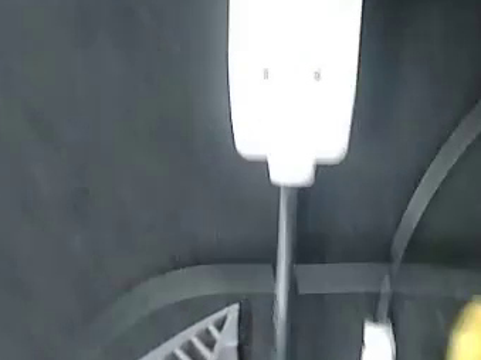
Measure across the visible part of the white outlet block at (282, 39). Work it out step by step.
Actual size ≈ 2.7 cm
Edges: (229, 37), (359, 42)
Size in the image = √((359 − 229)² + (42 − 37)²) = 130 px
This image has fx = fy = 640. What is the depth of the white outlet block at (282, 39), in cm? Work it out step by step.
Depth = focal length × actual size ÷ size in the image = 640 × 2.7 ÷ 130 = 13.3 cm
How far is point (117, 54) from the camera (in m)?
0.160
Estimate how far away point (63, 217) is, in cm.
17.7
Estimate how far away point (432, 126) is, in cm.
16.3
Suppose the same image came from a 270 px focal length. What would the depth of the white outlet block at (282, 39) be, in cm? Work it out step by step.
Depth = focal length × actual size ÷ size in the image = 270 × 2.7 ÷ 130 = 5.6 cm
